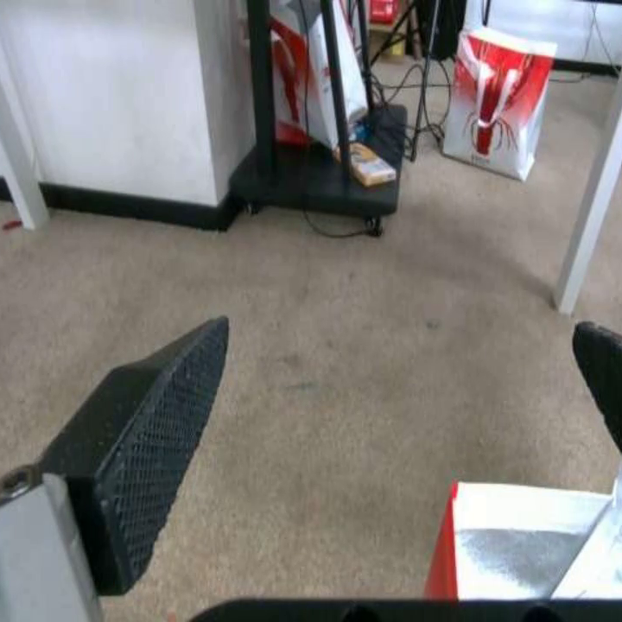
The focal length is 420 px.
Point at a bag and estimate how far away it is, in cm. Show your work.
Location: (501, 70)
Edges: (452, 93), (542, 111)
Span in pixels = √((542 − 452)² + (111 − 93)²) = 92 px
Actual span ≈ 28.3 cm
Depth = focal length × actual span ÷ span in pixels = 420 × 28.3 ÷ 92 = 129.2 cm
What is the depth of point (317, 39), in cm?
96.4
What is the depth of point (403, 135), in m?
1.32
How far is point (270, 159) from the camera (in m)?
1.05
